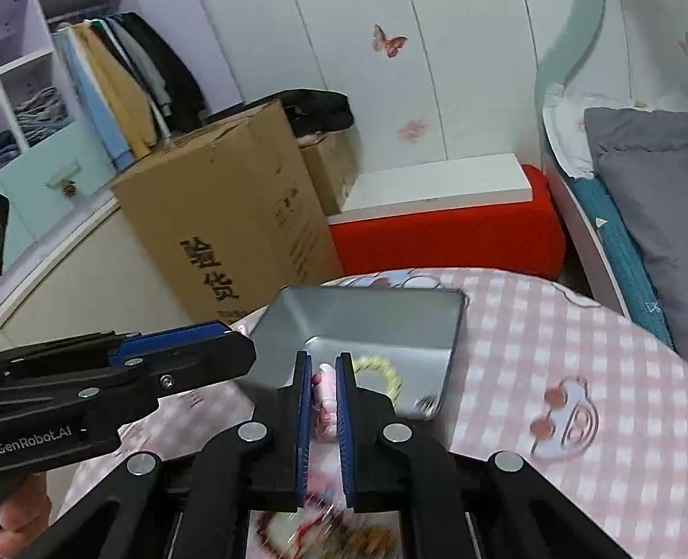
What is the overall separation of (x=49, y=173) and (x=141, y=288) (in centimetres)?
45.8

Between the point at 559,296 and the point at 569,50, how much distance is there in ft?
3.776

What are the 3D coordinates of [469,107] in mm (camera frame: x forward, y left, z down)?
(1142, -461, -616)

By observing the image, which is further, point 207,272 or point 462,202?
point 462,202

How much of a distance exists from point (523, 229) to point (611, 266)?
0.399m

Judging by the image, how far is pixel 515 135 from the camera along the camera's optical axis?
1160 millimetres

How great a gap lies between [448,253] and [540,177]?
467 millimetres

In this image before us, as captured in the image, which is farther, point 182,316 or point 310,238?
point 182,316

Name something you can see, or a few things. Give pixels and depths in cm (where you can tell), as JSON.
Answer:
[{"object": "small pink-and-white trinket", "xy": [324, 395]}, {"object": "bracelet", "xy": [383, 370]}, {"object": "red bench", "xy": [444, 239], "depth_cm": 111.3}, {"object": "tall cardboard box", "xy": [228, 220], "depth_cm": 81.1}, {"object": "tray", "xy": [369, 308], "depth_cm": 26.4}, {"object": "pink checked cloth", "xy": [583, 360], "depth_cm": 22.0}]

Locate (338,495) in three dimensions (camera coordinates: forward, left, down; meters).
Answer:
(0.204, 0.001, 0.140)

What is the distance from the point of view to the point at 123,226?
0.906m

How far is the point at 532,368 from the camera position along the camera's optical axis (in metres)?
0.232

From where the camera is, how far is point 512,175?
106.8cm

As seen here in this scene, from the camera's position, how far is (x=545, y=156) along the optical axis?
1.115m

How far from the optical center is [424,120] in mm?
1218

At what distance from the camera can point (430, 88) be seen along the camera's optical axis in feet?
3.717

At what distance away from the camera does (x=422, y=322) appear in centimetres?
25.5

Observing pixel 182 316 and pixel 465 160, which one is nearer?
pixel 182 316
